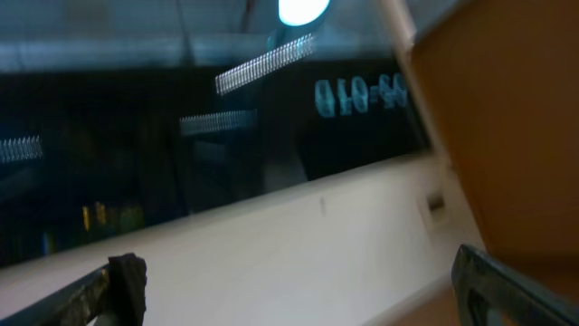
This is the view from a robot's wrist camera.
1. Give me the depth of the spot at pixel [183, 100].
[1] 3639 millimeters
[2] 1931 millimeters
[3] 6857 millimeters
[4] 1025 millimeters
4
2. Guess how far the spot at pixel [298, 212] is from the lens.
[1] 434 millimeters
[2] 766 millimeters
2
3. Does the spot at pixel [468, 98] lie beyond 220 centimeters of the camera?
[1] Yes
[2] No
2
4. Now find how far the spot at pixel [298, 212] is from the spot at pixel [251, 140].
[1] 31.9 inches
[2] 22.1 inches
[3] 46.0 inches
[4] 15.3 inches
4
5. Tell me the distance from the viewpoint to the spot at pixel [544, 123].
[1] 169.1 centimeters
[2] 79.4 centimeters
2
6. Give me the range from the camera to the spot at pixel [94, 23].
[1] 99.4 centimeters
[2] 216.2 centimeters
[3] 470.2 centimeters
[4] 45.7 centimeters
1
